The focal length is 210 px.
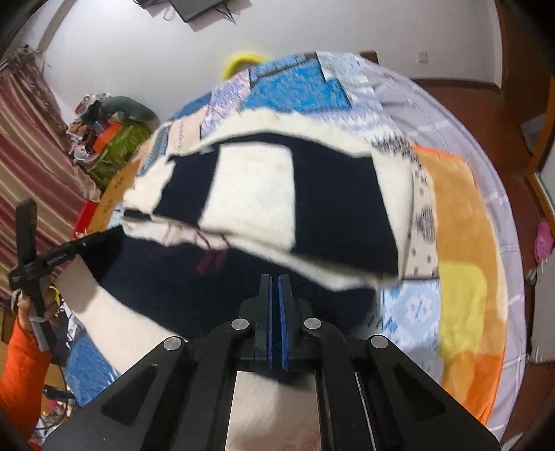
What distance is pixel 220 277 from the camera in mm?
170

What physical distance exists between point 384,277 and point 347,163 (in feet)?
0.445

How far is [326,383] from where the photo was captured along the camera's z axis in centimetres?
4.8

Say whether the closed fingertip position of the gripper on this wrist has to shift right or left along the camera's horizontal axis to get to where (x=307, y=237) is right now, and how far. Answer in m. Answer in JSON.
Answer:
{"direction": "right", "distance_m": 0.031}

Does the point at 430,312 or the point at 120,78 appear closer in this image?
the point at 430,312

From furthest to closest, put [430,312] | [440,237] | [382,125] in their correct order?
[382,125] > [440,237] > [430,312]

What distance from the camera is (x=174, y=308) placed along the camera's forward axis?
6.10 inches

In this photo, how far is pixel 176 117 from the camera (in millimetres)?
710

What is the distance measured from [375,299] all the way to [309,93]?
1.496 ft

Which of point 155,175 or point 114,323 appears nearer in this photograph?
point 114,323

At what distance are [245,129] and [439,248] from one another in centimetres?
33.1

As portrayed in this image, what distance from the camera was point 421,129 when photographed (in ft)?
0.960

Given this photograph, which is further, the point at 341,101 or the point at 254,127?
the point at 341,101

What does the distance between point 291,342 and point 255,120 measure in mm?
350

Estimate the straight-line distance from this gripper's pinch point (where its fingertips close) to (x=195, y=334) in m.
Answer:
0.073

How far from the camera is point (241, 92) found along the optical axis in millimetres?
565

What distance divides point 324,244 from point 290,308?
0.108 m

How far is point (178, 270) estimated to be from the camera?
0.180 meters

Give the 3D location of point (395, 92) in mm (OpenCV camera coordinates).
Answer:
(273, -304, 338)

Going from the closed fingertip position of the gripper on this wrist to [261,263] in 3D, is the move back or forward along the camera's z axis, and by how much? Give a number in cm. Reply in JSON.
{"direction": "forward", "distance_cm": 5.6}

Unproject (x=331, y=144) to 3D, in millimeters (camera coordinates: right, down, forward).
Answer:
(84, -120, 273)

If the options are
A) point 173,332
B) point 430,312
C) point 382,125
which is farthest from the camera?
point 382,125

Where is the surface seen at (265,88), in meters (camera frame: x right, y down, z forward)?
(-0.017, -0.397, 0.508)

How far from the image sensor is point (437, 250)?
0.645 feet

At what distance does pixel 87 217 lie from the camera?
35.27 inches

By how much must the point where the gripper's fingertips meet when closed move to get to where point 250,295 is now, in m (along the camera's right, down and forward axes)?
(-0.017, 0.014, 0.032)

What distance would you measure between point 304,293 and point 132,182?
2.799 feet
